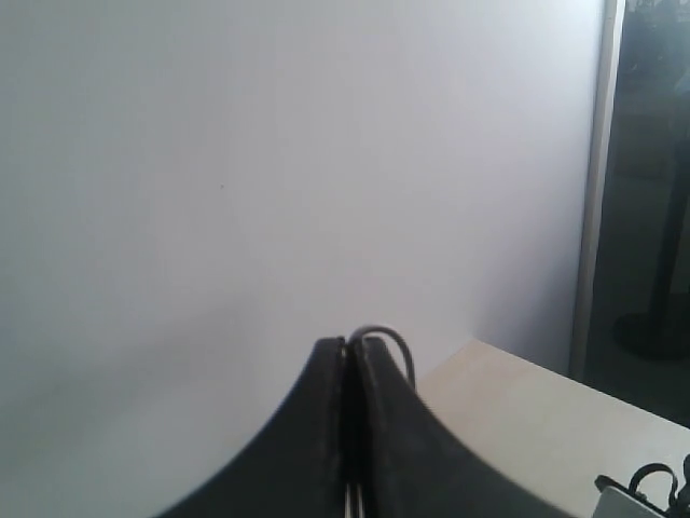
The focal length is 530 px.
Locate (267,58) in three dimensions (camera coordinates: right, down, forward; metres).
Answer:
(-0.093, -0.219, 0.664)

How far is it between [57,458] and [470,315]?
0.852m

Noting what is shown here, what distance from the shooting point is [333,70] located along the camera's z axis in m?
0.742

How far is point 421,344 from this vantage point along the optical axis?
42.39 inches

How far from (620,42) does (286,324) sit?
1120 mm

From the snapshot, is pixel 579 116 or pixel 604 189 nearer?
pixel 579 116

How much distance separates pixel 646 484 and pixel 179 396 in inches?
28.63

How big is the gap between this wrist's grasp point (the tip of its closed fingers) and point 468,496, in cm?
6.0

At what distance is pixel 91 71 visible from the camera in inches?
20.83

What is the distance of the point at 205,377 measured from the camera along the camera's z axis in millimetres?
715

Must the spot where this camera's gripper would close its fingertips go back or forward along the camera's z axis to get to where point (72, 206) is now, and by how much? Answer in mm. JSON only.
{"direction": "forward", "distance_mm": 426}

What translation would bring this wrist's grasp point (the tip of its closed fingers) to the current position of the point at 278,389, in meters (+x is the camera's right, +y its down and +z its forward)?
(-0.100, 0.205, 0.699)

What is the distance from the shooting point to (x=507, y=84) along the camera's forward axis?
1.058 metres

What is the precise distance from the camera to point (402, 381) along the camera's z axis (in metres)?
0.093

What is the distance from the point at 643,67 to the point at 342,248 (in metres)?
1.166

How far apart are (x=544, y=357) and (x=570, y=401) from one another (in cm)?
56.4

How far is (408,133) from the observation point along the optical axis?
885 millimetres

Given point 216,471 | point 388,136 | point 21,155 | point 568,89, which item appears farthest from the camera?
point 568,89

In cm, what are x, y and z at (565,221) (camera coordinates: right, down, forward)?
(59.6, -3.5, 143.0)

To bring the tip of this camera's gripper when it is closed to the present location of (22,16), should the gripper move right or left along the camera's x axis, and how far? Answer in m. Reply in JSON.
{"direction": "left", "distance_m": 0.289}

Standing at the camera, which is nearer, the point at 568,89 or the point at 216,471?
the point at 216,471

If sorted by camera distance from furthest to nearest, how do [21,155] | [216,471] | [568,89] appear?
[568,89] → [216,471] → [21,155]

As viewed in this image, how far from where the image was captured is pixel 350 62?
76.0 cm

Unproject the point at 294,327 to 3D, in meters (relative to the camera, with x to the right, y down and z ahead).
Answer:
(-0.073, 0.141, 0.810)

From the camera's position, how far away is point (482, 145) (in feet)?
3.443

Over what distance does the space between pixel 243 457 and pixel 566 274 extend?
1.600 m

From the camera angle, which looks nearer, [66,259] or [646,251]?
[66,259]
